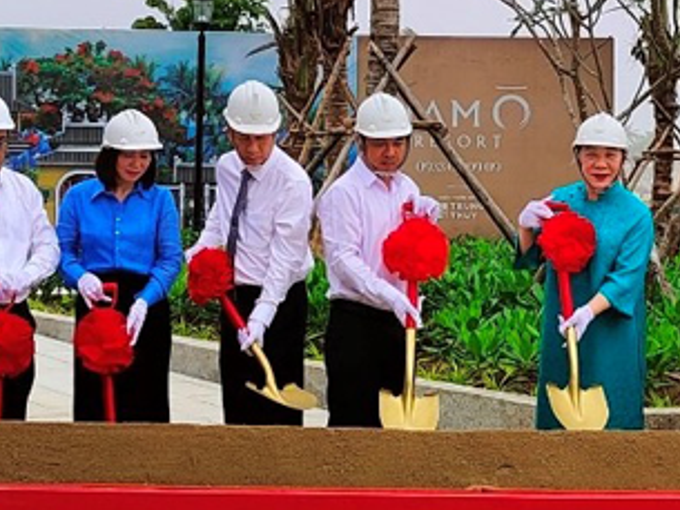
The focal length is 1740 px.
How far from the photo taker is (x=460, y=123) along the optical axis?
60.2ft

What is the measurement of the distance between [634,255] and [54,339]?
7860 mm

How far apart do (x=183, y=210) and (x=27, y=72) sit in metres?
3.16

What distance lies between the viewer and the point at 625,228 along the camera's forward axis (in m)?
5.45

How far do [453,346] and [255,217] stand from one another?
3667 mm

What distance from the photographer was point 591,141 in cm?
539

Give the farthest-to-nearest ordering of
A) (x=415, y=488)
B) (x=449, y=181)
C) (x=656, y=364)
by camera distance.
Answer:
(x=449, y=181), (x=656, y=364), (x=415, y=488)

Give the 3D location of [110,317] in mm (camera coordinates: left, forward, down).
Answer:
(704, 5408, 192)

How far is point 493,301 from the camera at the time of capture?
1044 cm

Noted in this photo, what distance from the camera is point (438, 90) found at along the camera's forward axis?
18.2m

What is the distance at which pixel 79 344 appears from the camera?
216 inches

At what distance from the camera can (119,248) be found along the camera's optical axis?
585 cm

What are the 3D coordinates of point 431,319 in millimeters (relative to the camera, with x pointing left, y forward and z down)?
(-522, 9909, 369)

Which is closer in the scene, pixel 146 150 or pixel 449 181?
pixel 146 150

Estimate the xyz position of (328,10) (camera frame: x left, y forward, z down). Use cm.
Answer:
(9, 1457, -205)

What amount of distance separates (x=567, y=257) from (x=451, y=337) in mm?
4282

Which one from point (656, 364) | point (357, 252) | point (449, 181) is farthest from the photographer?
point (449, 181)

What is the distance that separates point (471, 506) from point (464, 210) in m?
13.5

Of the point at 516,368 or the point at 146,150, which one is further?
the point at 516,368

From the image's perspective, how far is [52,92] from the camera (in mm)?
25738

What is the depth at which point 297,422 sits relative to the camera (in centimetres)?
612

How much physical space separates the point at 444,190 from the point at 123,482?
13082 millimetres
